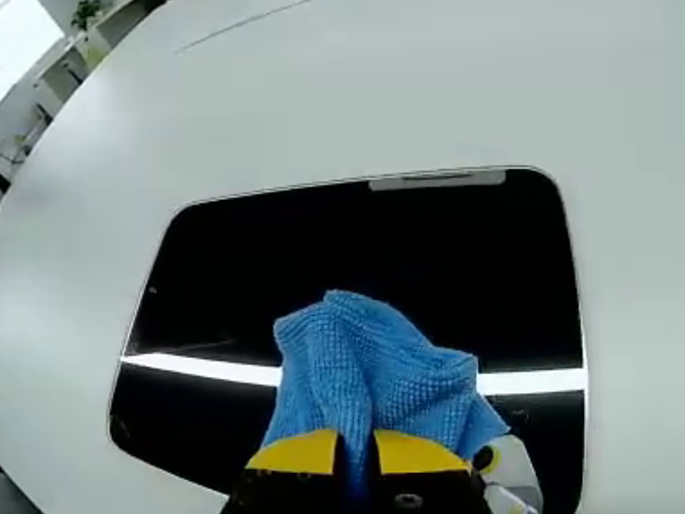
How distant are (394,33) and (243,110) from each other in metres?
0.15

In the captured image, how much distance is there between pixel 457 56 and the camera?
0.24 meters

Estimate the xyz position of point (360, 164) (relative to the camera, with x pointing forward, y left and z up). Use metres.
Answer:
(0.210, -0.010, 0.052)

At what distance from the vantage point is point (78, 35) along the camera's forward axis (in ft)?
9.19

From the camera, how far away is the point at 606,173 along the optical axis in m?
0.15

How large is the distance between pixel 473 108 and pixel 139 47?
0.78 meters

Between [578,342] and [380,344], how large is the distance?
7.6 centimetres

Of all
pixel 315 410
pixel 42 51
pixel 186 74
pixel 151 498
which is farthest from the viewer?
pixel 42 51

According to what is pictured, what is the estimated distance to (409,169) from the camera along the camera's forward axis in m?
0.20

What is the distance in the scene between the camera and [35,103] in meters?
3.18

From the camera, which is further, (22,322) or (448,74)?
(22,322)

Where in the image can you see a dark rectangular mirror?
(279, 284)

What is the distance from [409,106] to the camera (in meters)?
0.22

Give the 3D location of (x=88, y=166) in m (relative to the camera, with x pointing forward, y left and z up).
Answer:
(0.376, 0.308, 0.113)

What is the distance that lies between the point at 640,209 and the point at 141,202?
1.107 ft

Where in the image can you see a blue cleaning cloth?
(369, 371)

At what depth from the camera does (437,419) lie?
10.8 centimetres

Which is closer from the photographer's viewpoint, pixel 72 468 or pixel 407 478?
pixel 407 478

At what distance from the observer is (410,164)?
197mm
